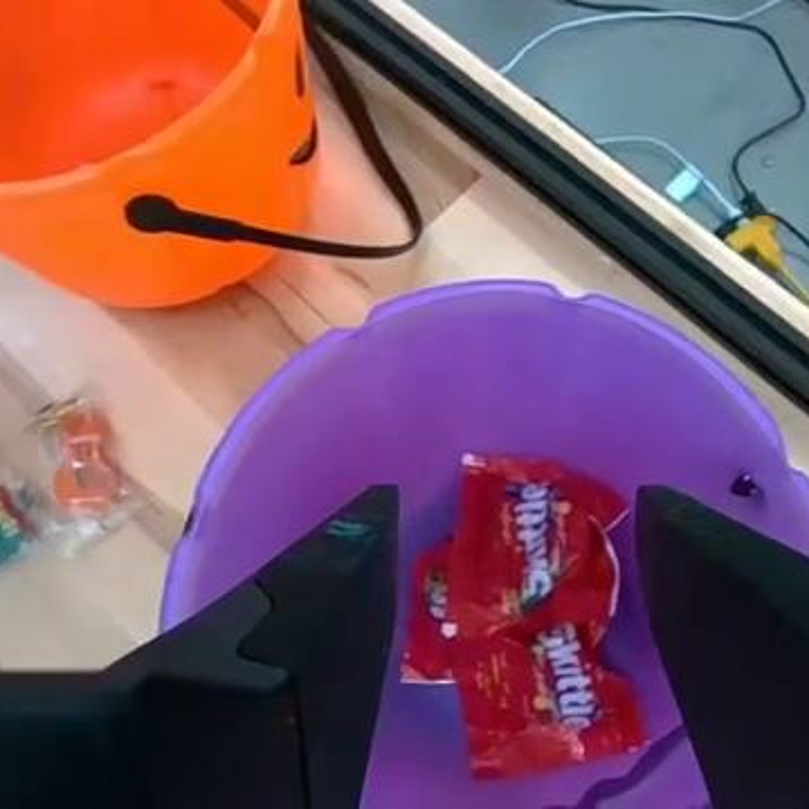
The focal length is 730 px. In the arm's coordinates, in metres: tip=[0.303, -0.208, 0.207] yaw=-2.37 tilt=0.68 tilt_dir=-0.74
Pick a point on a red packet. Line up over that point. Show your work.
Red packet: at (531, 558)
Going straight down, the gripper lands at: (517, 592)
Error right in the image ≈ 0.005 m
Error up in the image ≈ 0.012 m
Image right, in the arm's axes = (cos(yaw), sin(yaw)) = (cos(-2.37), sin(-2.37)) = (-0.717, -0.697)
Image up, in the arm's axes = (-sin(yaw), cos(yaw)) = (0.697, -0.717)
Move = error right × image right + error up × image up = 0.005 × (-0.717, -0.697) + 0.012 × (0.697, -0.717) = (0.005, -0.012) m
Target = tip + move = (0.303, -0.208) + (0.005, -0.012) = (0.308, -0.220) m
Distance to move = √(0.005² + (-0.012)²) = 0.013 m
Already lined up (within 0.02 m)? 0.013 < 0.02, so yes
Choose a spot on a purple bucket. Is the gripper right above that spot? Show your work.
Purple bucket: at (497, 367)
Going straight down, the gripper lands at: (517, 592)
Error right in the image ≈ -0.007 m
Error up in the image ≈ 0.069 m
Image right, in the arm's axes = (cos(yaw), sin(yaw)) = (cos(-2.37), sin(-2.37)) = (-0.717, -0.697)
Image up, in the arm's axes = (-sin(yaw), cos(yaw)) = (0.697, -0.717)
Move = error right × image right + error up × image up = -0.007 × (-0.717, -0.697) + 0.069 × (0.697, -0.717) = (0.053, -0.045) m
Target = tip + move = (0.303, -0.208) + (0.053, -0.045) = (0.356, -0.253) m
Distance to move = √(0.053² + (-0.045)²) = 0.070 m
Lined up (within 0.02 m)? 0.070 ≥ 0.02, so no
